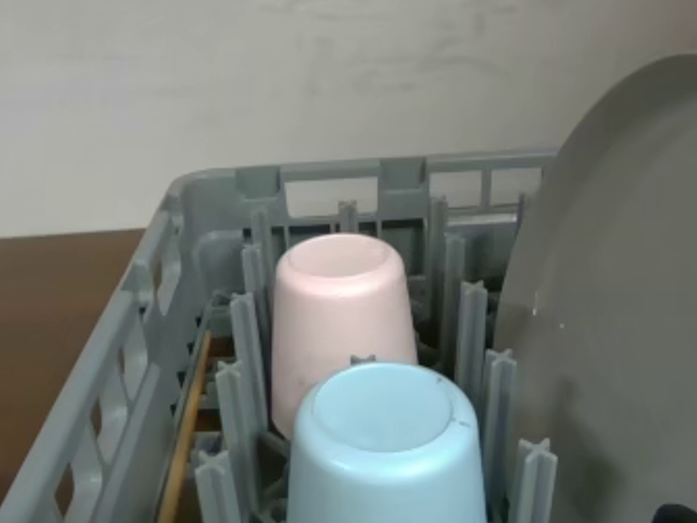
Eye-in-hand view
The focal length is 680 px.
<question>Is the spot at <370, 71> in excess of 420 millimeters from the lens? Yes or no?</question>
<answer>Yes.</answer>
<question>Using depth, how far is the blue cup near <386, 499> from the spot at <370, 71>?</question>
<answer>~449 millimeters.</answer>
<question>Which is farther away in this picture, the blue cup near <386, 499> or the spot at <274, 187>?</question>
<answer>The spot at <274, 187>.</answer>
<question>At what distance from the camera does the spot at <108, 260> appear?</question>
<answer>~567 millimeters.</answer>
<question>Taking the spot at <208, 189> as the closer one, how much farther is the spot at <25, 23>?</question>
<answer>~94 millimeters.</answer>
